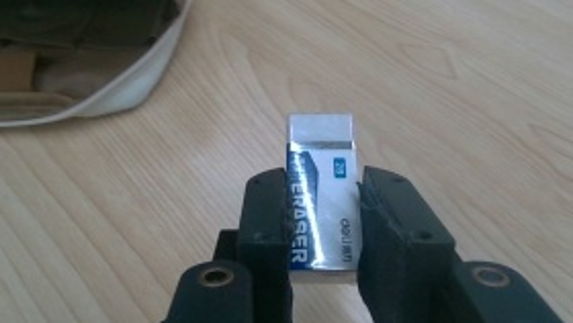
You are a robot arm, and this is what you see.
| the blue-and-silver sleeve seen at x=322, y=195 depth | 94 millimetres |
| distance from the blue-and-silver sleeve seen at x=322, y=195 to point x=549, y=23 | 182 millimetres |
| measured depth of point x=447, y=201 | 168 millimetres |
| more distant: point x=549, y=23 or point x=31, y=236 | point x=549, y=23 |
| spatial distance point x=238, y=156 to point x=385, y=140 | 62 millimetres |
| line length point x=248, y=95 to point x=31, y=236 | 109 millimetres |
